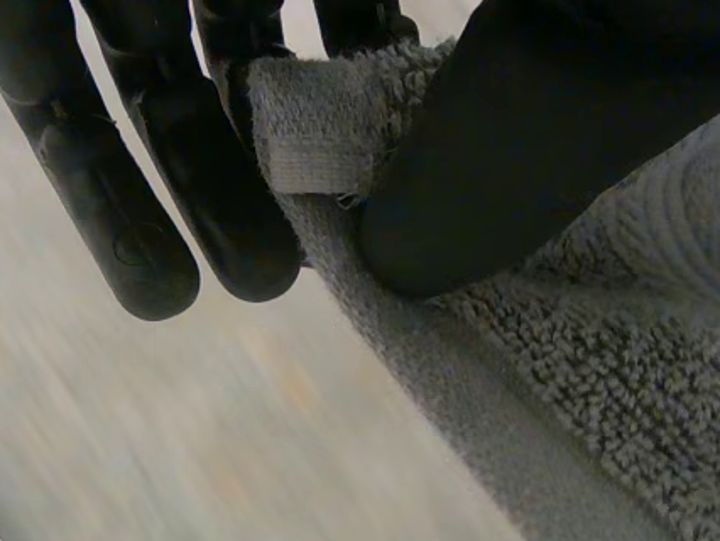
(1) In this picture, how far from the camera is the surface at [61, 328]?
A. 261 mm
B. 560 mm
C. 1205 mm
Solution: B
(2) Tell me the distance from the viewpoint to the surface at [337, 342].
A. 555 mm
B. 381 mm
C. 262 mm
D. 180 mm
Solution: A
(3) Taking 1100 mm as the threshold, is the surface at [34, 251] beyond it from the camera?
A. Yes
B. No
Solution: B
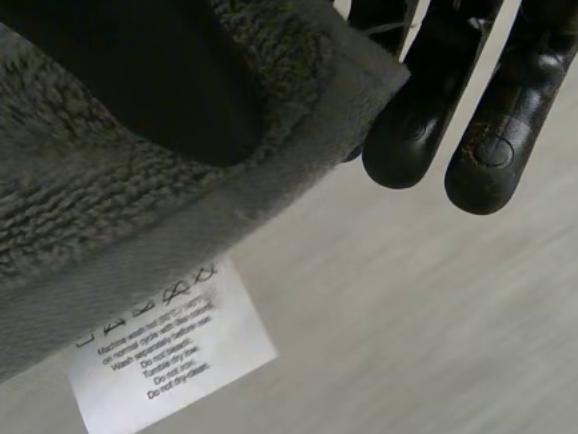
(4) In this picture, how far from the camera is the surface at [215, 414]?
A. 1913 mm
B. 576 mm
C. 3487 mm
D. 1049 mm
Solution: B
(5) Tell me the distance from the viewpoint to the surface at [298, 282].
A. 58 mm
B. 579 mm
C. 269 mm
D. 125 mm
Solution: B
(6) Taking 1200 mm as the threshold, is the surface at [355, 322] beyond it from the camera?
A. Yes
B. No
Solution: B
